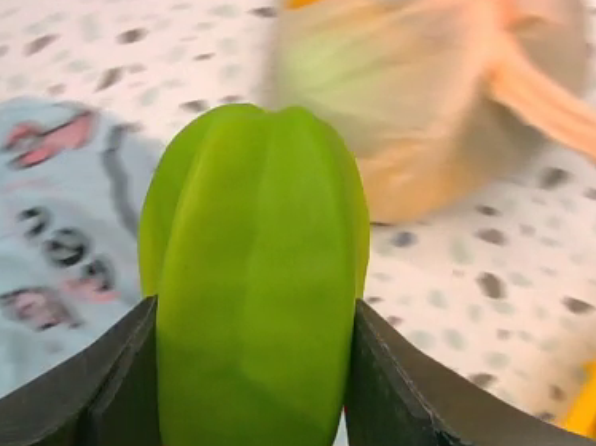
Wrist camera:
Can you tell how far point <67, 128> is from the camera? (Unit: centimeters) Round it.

35 cm

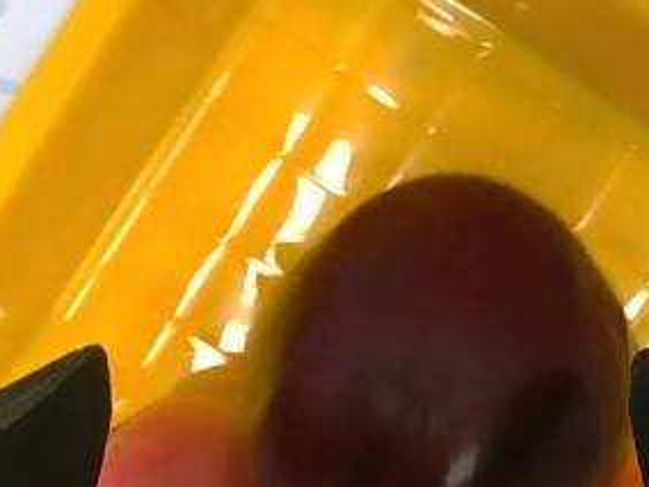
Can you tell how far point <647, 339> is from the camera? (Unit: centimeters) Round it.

24 cm

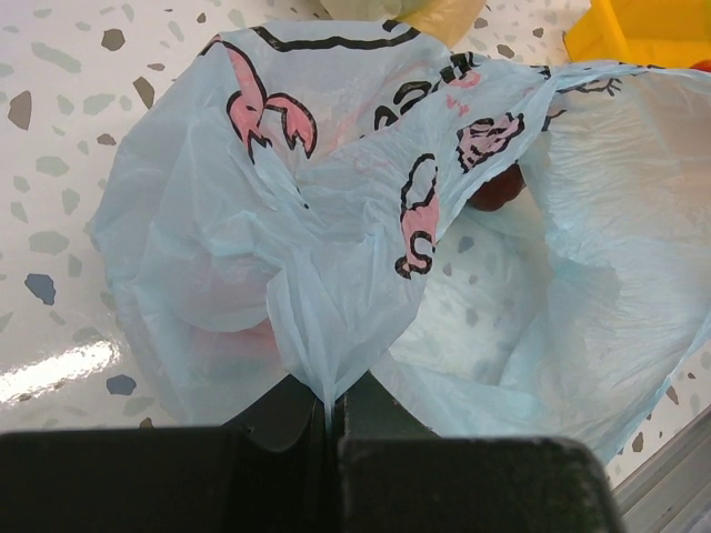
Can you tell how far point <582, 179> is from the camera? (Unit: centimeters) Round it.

28 cm

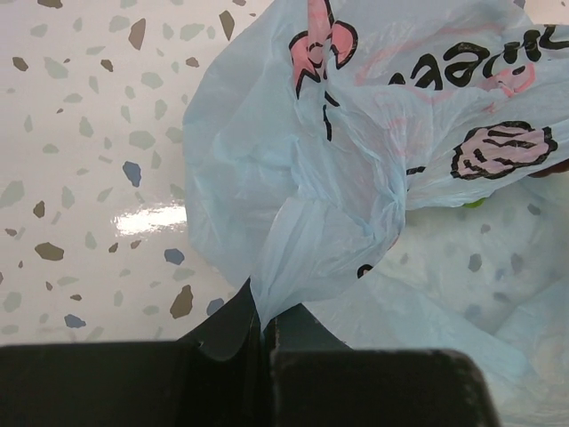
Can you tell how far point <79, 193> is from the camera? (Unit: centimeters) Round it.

27 cm

